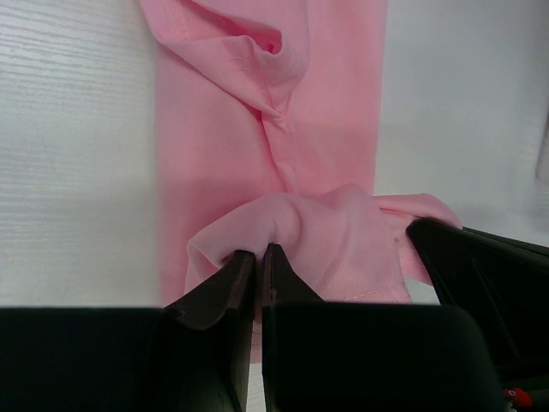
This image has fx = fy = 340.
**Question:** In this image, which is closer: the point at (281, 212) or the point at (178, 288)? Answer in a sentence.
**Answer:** The point at (281, 212) is closer.

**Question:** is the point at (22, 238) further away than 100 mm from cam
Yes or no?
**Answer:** yes

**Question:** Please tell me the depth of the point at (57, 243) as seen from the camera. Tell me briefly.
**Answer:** 182 mm from the camera.

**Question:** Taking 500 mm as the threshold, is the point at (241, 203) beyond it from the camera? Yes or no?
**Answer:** no

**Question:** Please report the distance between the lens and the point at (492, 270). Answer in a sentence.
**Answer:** It's 159 mm away.

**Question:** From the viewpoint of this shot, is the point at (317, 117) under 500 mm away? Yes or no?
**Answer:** yes

